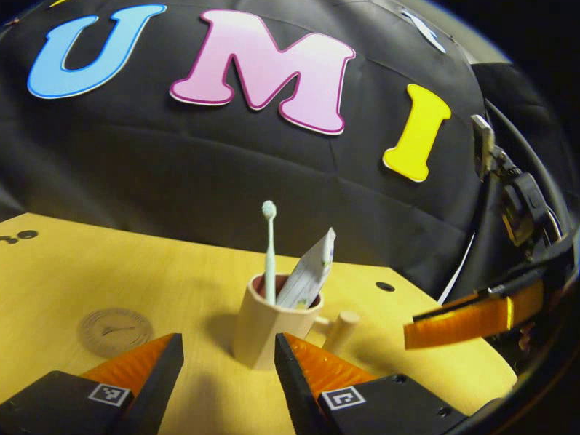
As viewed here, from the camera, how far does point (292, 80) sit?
1.344ft

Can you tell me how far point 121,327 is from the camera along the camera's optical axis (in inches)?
7.07

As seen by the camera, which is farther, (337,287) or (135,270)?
(337,287)

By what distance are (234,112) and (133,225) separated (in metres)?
0.358

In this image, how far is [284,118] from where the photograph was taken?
1.435ft

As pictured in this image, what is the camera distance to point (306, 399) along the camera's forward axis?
69mm

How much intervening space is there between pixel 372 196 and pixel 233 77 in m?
0.436

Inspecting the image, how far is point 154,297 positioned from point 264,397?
20.7cm

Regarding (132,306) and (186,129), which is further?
(186,129)

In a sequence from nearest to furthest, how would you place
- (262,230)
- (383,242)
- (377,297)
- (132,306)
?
(132,306) → (377,297) → (262,230) → (383,242)

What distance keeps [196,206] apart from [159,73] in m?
0.335

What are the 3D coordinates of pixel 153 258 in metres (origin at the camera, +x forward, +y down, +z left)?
(0.367, 0.085, 0.247)

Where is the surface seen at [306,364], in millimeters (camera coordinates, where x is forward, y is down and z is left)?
(102, 87, -14)

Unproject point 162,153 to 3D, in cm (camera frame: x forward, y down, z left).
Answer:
(39.2, -14.9, 24.1)

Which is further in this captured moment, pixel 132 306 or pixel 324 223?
pixel 324 223

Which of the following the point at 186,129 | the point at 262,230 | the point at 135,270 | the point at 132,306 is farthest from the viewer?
the point at 262,230

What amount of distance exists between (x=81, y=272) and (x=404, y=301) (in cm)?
64.4

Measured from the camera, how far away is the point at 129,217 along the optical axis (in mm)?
431

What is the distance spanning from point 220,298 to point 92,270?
213 mm

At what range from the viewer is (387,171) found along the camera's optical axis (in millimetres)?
550

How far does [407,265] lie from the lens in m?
0.721

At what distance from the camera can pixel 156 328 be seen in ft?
0.669

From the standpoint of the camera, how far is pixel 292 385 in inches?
3.42
